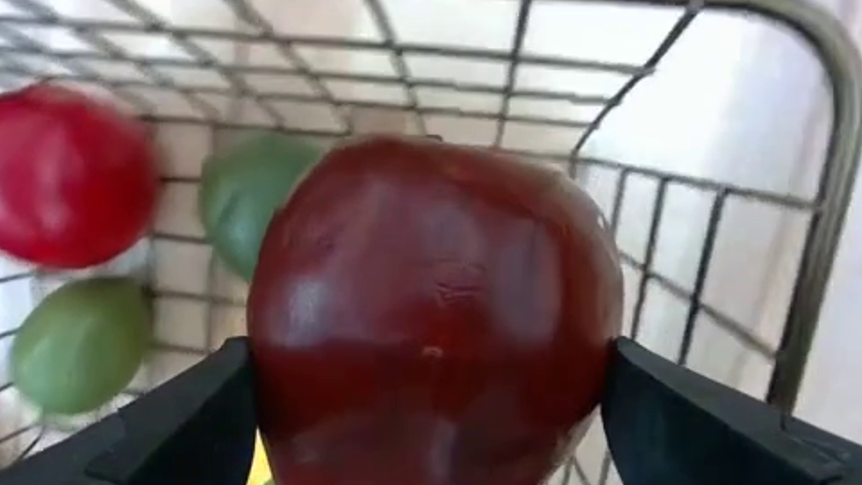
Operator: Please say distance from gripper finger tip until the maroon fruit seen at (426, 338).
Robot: I estimate 1.0 inches.
